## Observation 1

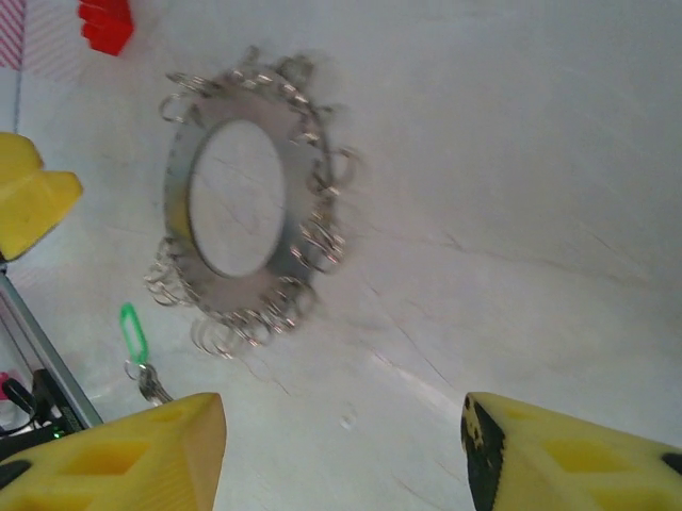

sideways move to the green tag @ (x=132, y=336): 15.4 cm to the left
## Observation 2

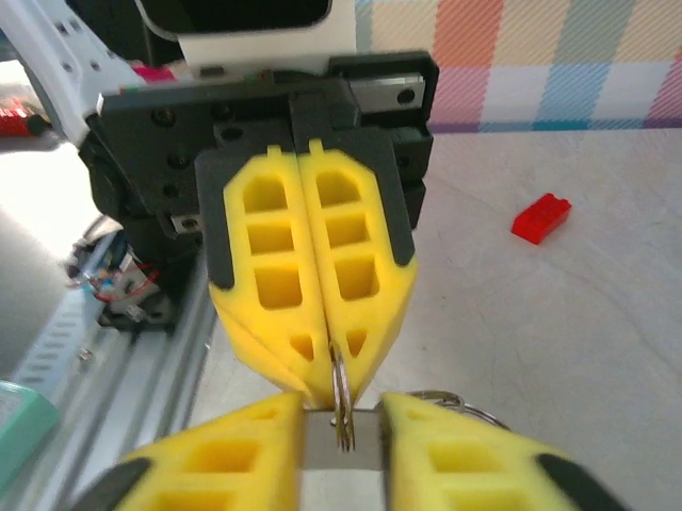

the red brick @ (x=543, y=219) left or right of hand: right
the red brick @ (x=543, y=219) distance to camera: 42.3 cm
